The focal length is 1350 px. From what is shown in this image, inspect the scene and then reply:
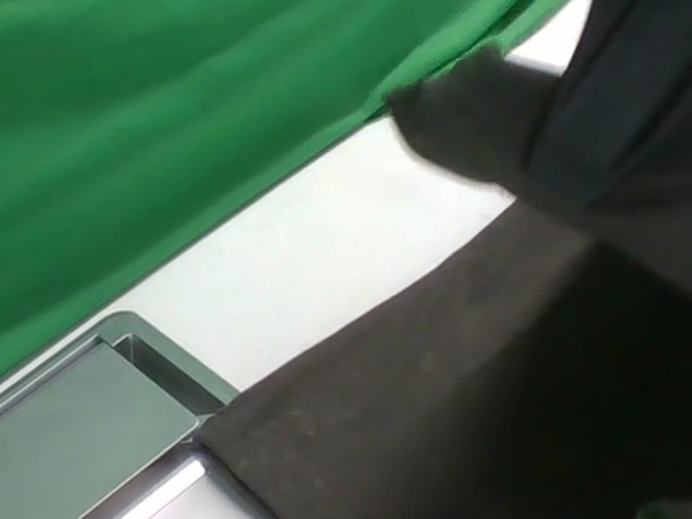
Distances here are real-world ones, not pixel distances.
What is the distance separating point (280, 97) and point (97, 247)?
124 millimetres

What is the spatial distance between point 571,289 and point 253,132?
0.190 metres

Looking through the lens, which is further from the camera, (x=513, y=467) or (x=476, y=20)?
(x=476, y=20)

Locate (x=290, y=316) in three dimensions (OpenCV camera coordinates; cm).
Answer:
(-2.6, 2.7, 63.8)

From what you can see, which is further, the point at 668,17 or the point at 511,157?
the point at 511,157

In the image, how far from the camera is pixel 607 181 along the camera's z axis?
1.339 feet

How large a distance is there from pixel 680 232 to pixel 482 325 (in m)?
0.195

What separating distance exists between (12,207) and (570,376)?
0.262m

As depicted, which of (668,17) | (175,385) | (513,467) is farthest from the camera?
(175,385)

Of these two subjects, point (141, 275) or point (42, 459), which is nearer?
point (42, 459)

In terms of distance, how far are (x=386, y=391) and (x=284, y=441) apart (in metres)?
0.049

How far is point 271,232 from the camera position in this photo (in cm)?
68.9

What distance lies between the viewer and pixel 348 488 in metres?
0.546

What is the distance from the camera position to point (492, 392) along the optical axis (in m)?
0.568

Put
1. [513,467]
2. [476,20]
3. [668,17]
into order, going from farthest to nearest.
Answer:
[476,20]
[513,467]
[668,17]

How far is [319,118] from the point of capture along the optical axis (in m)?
0.722

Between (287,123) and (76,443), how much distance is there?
20.9cm

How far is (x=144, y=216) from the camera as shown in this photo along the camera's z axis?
0.669m

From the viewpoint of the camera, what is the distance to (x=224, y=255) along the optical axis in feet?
2.240

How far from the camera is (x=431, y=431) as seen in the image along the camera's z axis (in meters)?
0.559

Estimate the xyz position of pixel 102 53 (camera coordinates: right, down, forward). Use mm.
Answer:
(-113, -96, 620)

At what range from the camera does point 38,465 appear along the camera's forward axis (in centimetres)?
59.4

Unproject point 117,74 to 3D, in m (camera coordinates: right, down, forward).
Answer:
(-0.108, -0.088, 0.630)
